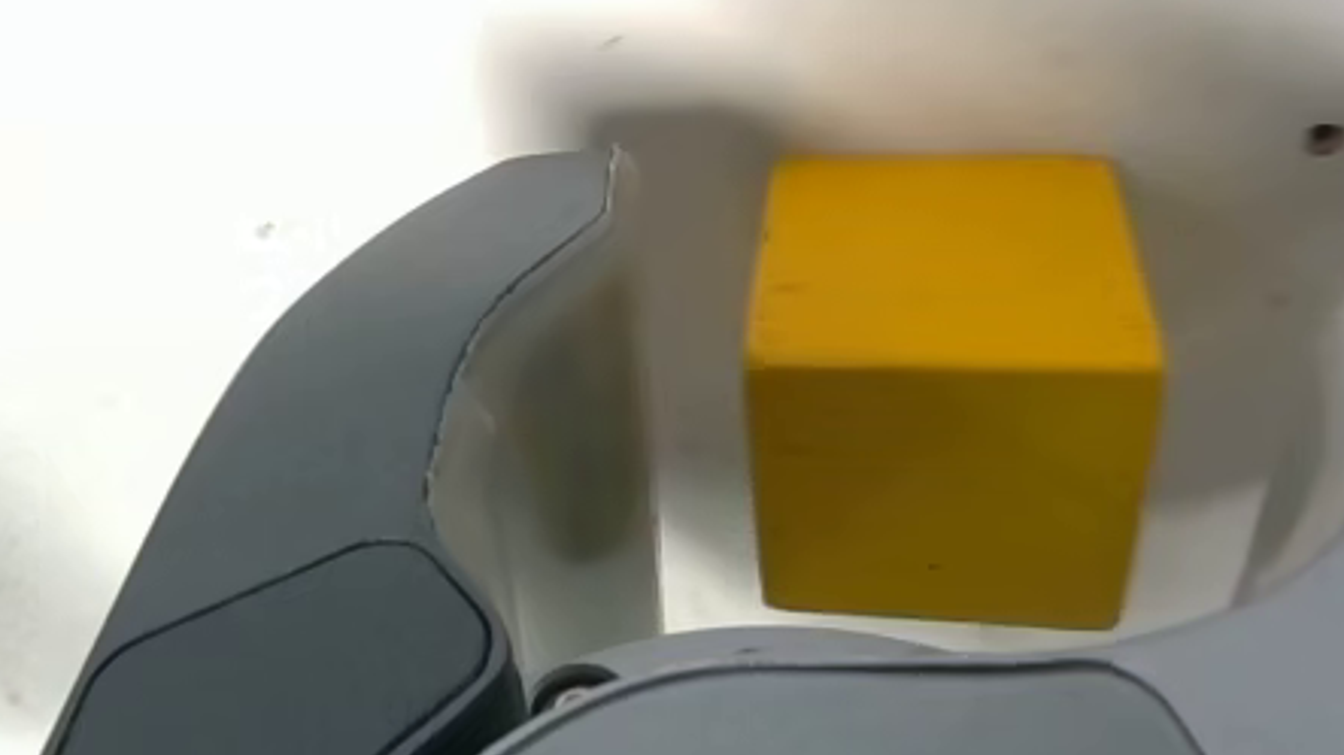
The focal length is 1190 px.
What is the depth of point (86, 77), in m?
0.165
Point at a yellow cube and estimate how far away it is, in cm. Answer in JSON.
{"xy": [957, 380], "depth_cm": 11.3}
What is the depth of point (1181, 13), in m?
0.131
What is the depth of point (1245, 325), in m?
0.153
